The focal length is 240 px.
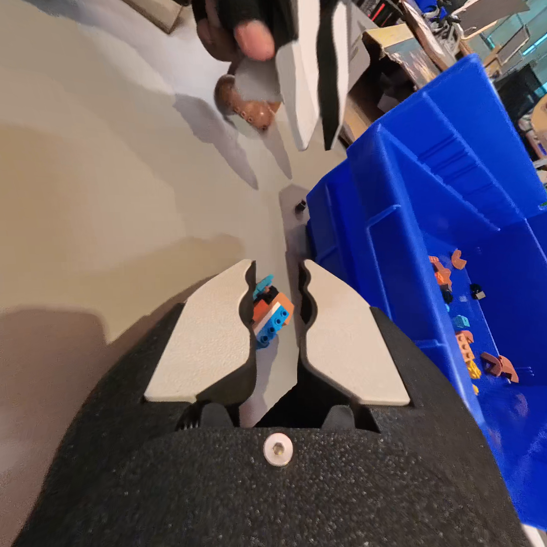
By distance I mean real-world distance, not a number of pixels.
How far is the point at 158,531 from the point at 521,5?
3427mm

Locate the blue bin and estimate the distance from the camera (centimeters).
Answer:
[429, 208], 24.6 centimeters

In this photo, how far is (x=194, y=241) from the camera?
0.590ft

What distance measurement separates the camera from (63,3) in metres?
0.20

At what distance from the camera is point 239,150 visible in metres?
0.24

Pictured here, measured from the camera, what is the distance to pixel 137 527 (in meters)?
0.04

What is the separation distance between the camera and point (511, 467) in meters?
0.11

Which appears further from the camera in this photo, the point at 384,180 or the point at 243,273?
the point at 384,180

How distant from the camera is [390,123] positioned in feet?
0.52

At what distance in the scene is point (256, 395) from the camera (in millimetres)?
161

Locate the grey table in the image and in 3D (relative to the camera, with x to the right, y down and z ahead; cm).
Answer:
[113, 208], at (-10.2, -4.1, 16.0)

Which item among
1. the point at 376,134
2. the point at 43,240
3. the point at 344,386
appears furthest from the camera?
the point at 376,134

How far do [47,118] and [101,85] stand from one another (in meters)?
0.05

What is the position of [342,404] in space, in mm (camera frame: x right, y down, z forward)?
(19, 35, 64)

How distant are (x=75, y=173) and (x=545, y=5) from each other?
7.58 meters

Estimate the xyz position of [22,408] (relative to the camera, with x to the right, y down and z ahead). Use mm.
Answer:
(-110, 59, 109)

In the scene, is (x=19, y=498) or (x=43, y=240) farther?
(x=43, y=240)

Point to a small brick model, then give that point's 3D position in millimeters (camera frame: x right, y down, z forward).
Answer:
(271, 309), at (-1, 25, 170)

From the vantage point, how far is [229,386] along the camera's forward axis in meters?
0.07

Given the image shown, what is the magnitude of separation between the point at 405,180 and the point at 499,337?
0.828 feet
